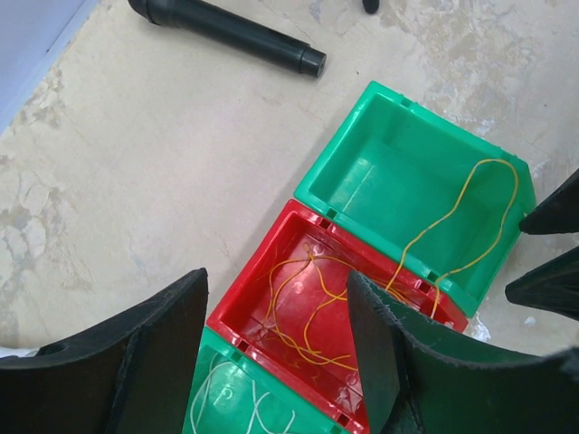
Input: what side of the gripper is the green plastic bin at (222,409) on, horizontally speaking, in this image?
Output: Left
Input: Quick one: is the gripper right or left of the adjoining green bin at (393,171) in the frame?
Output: Left
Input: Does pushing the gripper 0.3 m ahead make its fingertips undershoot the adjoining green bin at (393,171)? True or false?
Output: False
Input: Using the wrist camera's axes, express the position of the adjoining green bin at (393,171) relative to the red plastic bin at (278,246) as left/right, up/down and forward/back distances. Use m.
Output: Right: 0.11 m, then up: 0.07 m, then forward: 0.06 m
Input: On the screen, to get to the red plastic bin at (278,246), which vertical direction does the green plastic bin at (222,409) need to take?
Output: Up
